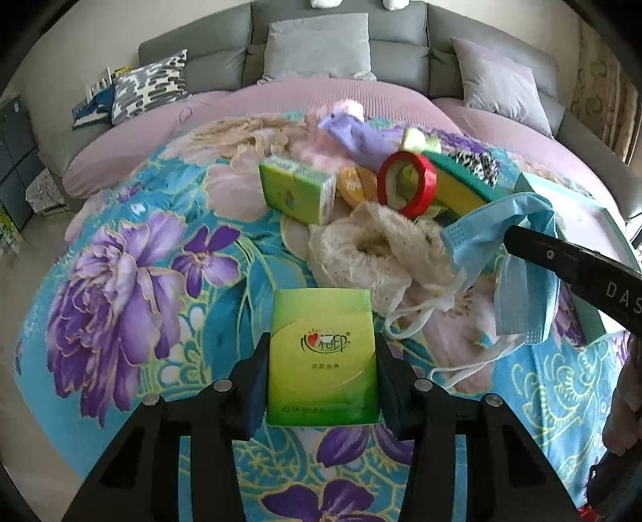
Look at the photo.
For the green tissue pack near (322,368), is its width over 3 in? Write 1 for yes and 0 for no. 0
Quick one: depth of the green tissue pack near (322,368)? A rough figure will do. 4 in
